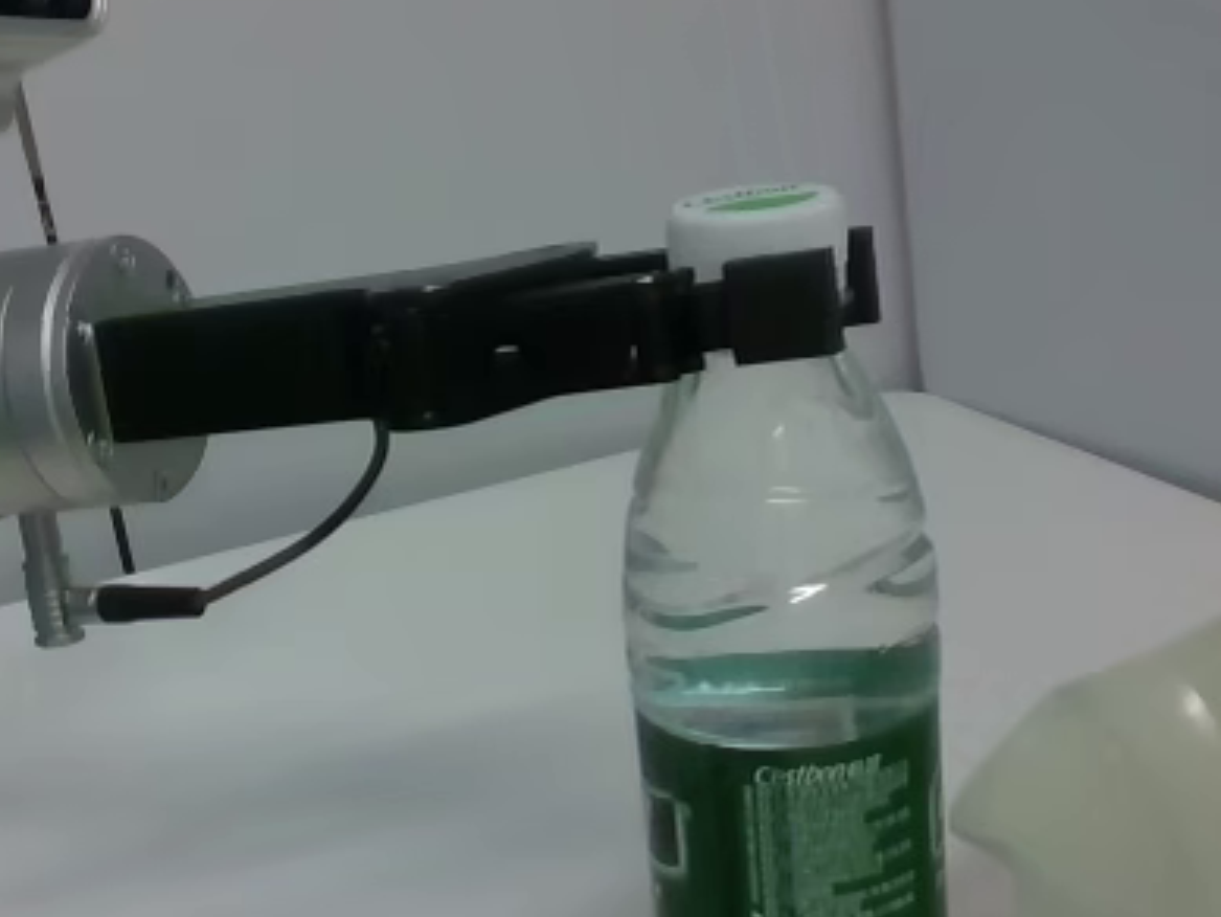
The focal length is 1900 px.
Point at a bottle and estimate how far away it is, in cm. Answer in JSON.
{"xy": [783, 648], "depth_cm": 34.6}
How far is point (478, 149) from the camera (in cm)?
78.6
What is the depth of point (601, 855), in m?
0.50
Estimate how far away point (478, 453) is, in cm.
83.3
